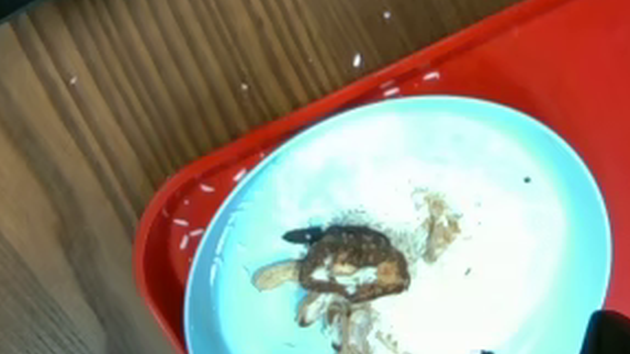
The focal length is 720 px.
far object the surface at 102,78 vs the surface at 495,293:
surface at 495,293
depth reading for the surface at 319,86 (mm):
287
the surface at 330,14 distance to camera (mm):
274
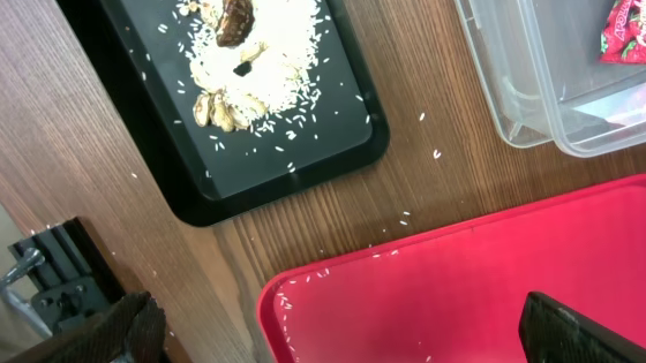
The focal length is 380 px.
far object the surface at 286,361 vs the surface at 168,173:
surface at 286,361
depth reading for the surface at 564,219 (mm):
335
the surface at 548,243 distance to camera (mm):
342
